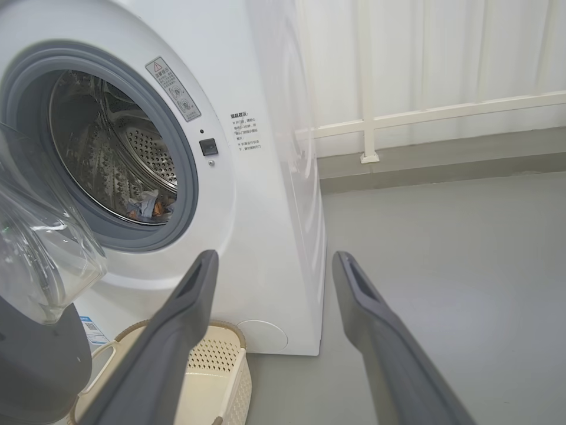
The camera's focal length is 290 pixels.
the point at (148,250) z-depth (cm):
49.8
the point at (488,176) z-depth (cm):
102.7
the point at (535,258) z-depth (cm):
69.3
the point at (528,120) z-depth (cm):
108.2
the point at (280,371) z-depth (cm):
55.9
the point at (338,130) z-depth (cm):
108.7
